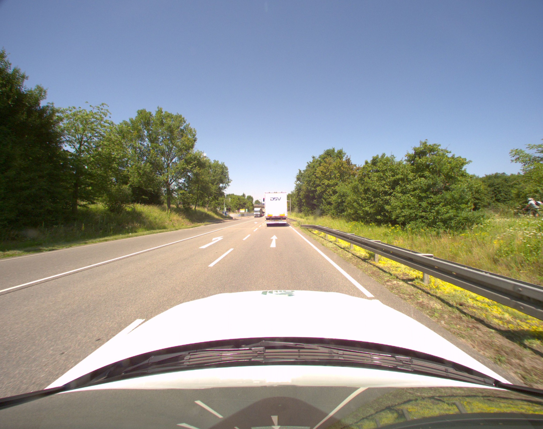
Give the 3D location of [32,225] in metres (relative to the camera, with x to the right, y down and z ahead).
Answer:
(-14.11, 0.67, 11.79)

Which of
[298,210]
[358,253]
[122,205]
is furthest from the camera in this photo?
[298,210]

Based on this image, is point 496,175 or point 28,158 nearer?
point 28,158

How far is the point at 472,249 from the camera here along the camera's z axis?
5617mm

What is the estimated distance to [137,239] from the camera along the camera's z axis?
1273cm

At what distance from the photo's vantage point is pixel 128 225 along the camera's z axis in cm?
1854

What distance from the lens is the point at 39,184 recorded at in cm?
1105

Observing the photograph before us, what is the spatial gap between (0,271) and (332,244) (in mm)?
10941

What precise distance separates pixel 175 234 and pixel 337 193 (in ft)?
56.0

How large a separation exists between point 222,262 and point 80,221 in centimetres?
1500

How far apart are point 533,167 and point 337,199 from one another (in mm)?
13728

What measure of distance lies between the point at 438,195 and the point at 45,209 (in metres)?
21.3

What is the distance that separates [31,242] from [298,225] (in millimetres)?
19765

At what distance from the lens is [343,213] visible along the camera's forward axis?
67.2 ft

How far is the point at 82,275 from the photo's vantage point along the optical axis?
5.13 meters

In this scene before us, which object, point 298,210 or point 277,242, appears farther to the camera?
point 298,210

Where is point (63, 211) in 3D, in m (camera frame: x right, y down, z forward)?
(-14.23, -0.13, 13.65)

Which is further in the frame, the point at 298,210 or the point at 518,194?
the point at 298,210

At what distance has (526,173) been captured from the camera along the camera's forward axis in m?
11.1

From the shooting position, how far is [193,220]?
106ft

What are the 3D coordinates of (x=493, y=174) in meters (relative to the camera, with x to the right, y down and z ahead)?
(62.60, -11.09, 58.33)

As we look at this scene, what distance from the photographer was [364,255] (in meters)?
6.85

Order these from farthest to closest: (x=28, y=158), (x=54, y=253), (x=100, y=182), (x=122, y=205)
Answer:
1. (x=122, y=205)
2. (x=100, y=182)
3. (x=28, y=158)
4. (x=54, y=253)
